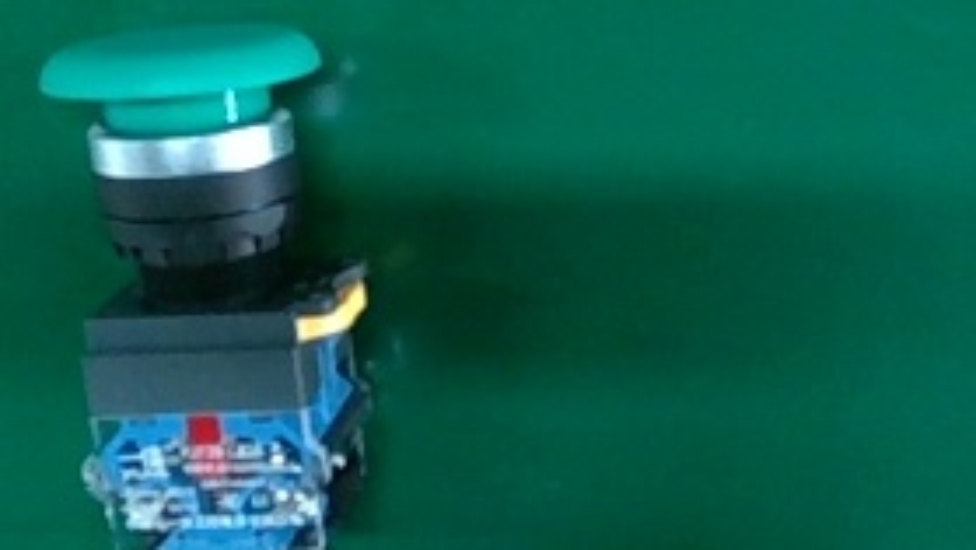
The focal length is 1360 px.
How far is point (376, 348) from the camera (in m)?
0.220
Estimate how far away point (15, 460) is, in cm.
22.9
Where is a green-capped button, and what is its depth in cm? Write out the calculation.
Location: (176, 82)
Endpoints: (48, 94), (316, 67)
Size in the image = √((316 - 48)² + (94 - 67)²) = 269 px
Physical size ≈ 3.8 cm
Distance from the camera = focal length × physical size / size in the image = 1360 × 3.8 / 269 = 19.2 cm
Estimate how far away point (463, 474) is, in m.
0.225
